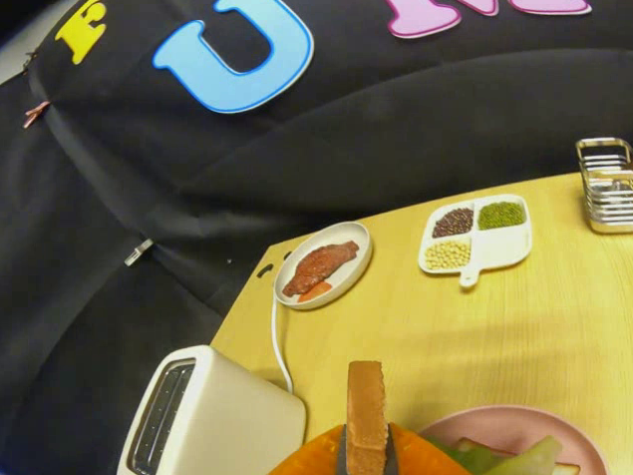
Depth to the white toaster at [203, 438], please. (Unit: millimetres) 211 millimetres.
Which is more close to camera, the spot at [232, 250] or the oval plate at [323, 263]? The oval plate at [323, 263].
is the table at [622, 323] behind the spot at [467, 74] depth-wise No.
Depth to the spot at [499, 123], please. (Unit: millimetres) 469 millimetres.
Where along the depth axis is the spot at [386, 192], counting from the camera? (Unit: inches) 25.9 inches.
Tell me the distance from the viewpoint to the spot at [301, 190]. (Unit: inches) 28.8 inches.
